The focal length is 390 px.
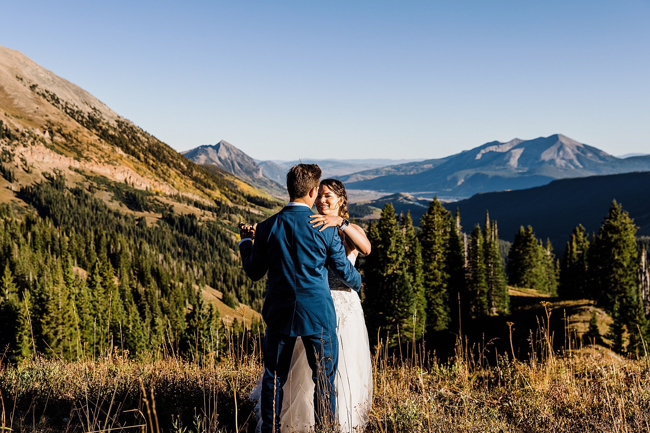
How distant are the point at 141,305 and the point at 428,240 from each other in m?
60.7

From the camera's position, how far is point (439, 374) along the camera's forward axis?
19.3 ft

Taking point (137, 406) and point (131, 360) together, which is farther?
point (131, 360)

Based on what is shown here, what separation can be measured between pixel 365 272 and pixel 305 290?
35.1 m

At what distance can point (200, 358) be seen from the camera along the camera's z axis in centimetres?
737

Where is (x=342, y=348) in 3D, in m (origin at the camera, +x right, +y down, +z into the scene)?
(0.19, 1.39, 4.06)

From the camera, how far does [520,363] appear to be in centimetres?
615

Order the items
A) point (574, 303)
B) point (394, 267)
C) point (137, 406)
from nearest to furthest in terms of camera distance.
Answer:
point (137, 406)
point (394, 267)
point (574, 303)

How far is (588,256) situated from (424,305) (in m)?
20.3

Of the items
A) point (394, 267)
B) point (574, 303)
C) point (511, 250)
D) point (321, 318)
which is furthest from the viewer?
point (511, 250)

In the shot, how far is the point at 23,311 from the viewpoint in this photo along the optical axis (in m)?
35.7

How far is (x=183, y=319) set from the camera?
69188mm

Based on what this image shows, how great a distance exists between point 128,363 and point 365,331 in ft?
14.6

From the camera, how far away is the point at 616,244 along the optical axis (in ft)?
122

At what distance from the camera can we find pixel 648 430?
138 inches

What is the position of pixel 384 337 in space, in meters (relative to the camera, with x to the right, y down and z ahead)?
(5.15, 10.55, 33.81)

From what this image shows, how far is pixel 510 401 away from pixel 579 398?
2.56ft

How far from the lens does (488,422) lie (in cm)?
407

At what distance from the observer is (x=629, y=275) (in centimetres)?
3728

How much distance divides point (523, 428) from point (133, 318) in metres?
48.6

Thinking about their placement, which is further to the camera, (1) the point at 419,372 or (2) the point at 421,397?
(1) the point at 419,372

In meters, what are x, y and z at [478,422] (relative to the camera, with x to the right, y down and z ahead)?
(1.55, 2.09, 3.92)

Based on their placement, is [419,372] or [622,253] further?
[622,253]
